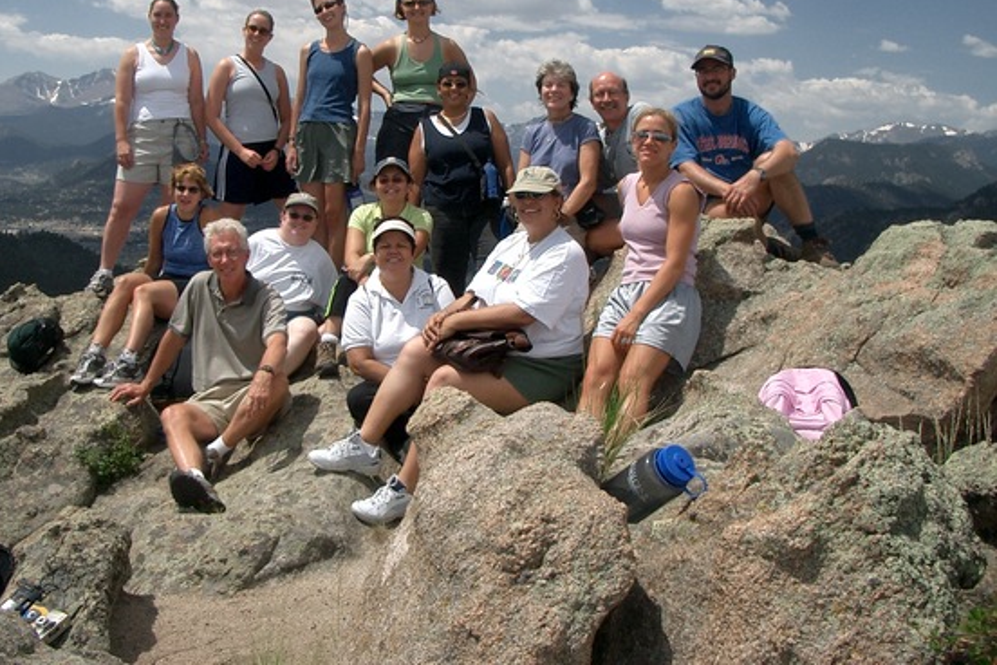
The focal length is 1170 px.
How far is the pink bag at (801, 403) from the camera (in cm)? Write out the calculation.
Edge pixels: (779, 370), (837, 422)
Real span ≈ 23.3 cm
Span in pixels = √((837 − 779)² + (422 − 370)²) = 78 px
Depth = focal length × real span ÷ span in pixels = 1170 × 23.3 ÷ 78 = 349.5 cm
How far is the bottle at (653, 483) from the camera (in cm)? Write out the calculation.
Edge pixels: (607, 493), (691, 453)
Real span ≈ 16.5 cm
Span in pixels = √((691 − 607)² + (493 − 453)²) = 93 px
Depth = focal length × real span ÷ span in pixels = 1170 × 16.5 ÷ 93 = 207.6 cm
